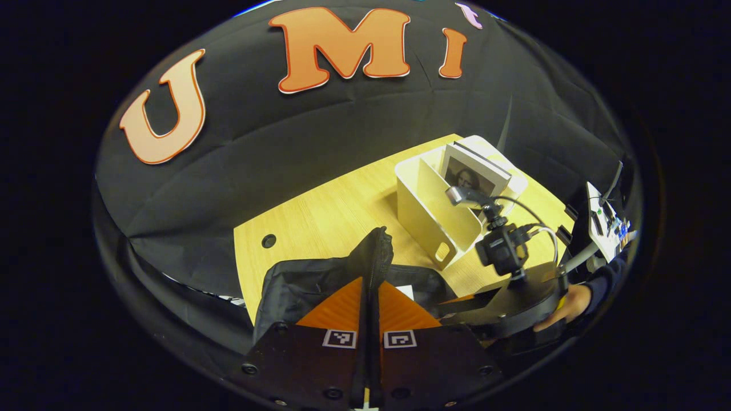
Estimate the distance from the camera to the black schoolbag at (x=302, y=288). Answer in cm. 34.8
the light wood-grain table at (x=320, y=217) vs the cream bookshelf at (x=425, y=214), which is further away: light wood-grain table
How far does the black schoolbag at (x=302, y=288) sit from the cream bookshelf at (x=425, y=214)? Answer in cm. 31.7
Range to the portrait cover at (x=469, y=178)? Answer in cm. 36.8
